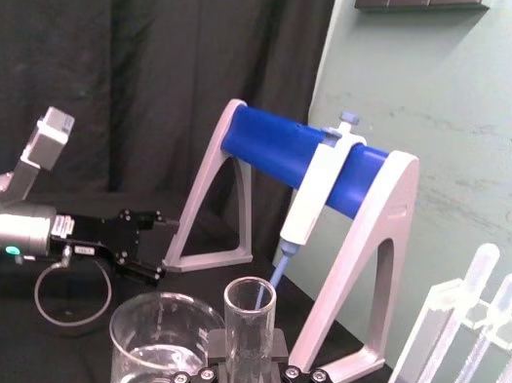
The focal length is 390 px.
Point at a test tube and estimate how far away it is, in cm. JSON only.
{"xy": [249, 323], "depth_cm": 12.6}
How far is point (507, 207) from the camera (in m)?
0.627
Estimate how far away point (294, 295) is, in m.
0.625
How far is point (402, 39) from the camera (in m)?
0.760
